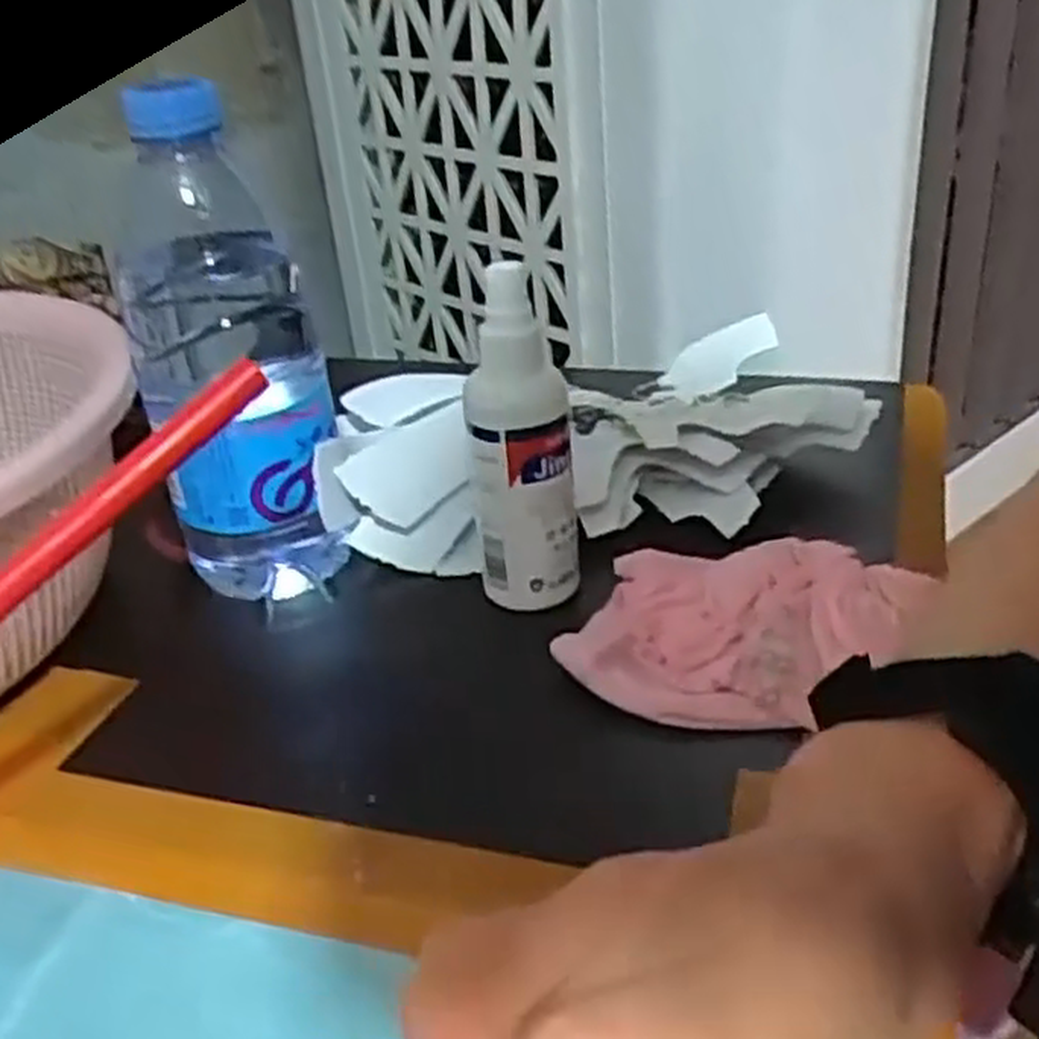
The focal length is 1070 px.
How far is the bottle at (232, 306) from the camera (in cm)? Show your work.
Edges: (145, 82), (295, 599)
Physical size ≈ 21.0 cm
Apparent size = √((295 - 145)² + (599 - 82)²) = 538 px
Distance = focal length × physical size / apparent size = 1070 × 21.0 / 538 = 41.8 cm
